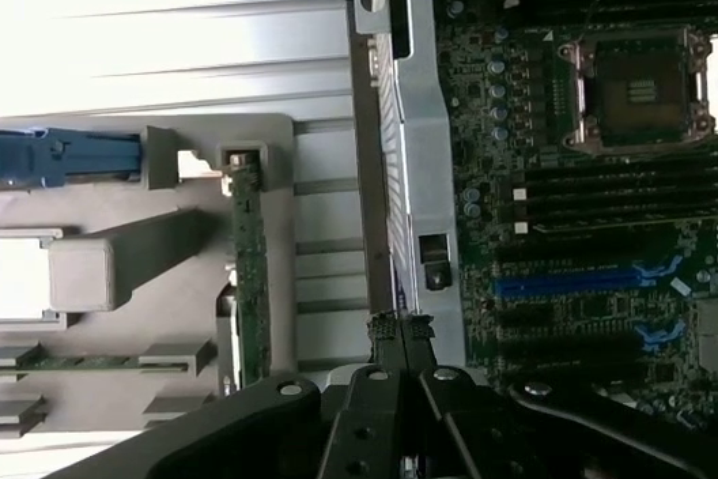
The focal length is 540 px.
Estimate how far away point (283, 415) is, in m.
0.092
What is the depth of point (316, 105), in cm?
35.3
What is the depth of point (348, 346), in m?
0.360
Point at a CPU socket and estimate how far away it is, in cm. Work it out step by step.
Position in the image: (639, 80)
Endpoints: (575, 95), (706, 89)
Apparent span = √((706 - 575)² + (95 - 89)²) = 131 px
Actual span ≈ 8.3 cm
Depth = focal length · actual span / apparent span = 540 · 8.3 / 131 = 34.2 cm
